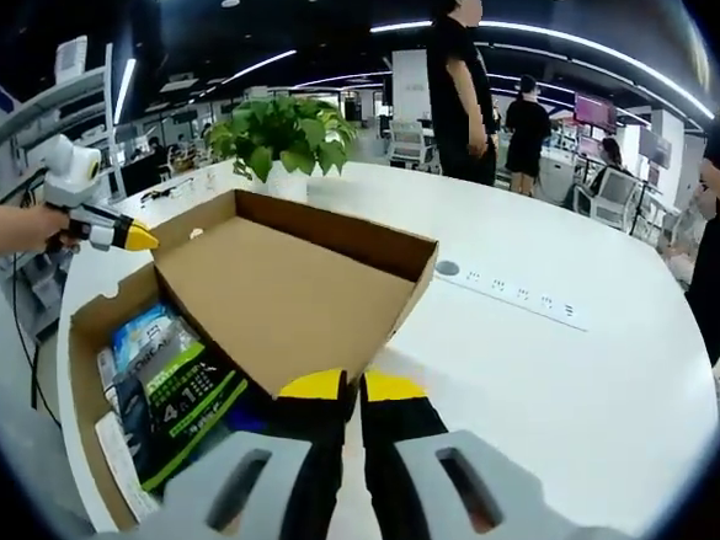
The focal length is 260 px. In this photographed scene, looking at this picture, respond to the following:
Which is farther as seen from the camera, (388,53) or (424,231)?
(388,53)

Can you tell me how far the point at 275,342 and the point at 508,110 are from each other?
2773mm

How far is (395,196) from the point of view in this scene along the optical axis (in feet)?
2.251

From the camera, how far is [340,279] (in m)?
0.222

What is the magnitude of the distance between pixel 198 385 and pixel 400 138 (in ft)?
11.184

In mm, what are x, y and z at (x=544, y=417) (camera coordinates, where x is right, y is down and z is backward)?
(183, 148, -176)

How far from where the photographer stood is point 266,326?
0.183 meters

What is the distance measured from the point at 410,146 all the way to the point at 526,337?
3.180 metres

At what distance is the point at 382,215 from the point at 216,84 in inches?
272.26

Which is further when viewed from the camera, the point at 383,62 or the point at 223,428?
the point at 383,62

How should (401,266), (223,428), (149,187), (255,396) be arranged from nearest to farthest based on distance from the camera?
1. (223,428)
2. (255,396)
3. (401,266)
4. (149,187)

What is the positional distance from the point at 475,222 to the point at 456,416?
0.457 meters

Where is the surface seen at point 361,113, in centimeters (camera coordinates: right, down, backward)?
(5.3, -363.7, -526.2)

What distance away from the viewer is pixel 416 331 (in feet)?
0.956

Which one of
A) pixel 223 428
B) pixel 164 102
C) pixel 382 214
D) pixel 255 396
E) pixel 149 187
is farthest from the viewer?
pixel 164 102

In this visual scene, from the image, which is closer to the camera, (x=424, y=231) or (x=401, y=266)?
(x=401, y=266)

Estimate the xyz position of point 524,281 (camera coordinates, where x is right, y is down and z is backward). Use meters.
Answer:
(0.267, 0.021, -0.359)

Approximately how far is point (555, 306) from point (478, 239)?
0.217 m

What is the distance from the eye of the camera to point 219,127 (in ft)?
1.638

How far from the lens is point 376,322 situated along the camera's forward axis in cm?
18.4

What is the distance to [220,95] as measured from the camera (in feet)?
15.534

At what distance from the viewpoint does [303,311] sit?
19.4cm

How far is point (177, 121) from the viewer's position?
4380mm
